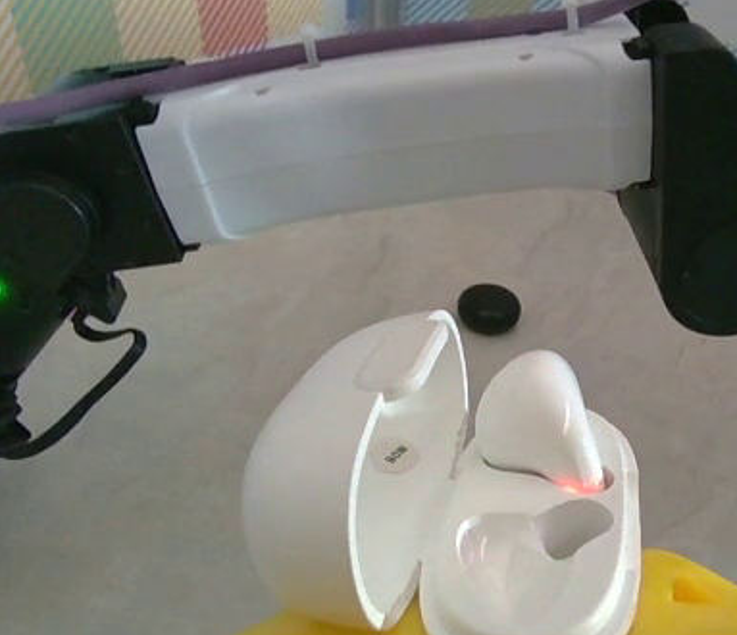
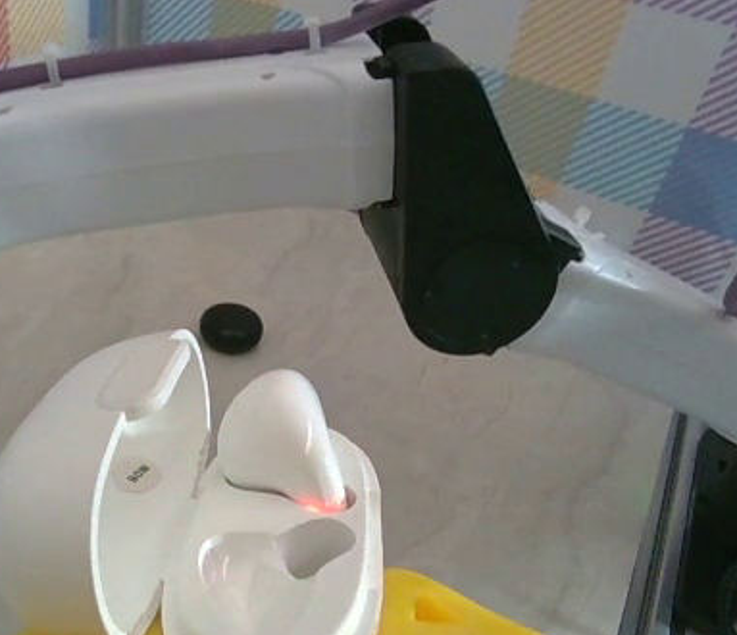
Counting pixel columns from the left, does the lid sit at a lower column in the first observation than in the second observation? no
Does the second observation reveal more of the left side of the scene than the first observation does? no
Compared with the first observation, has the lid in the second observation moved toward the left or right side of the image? left
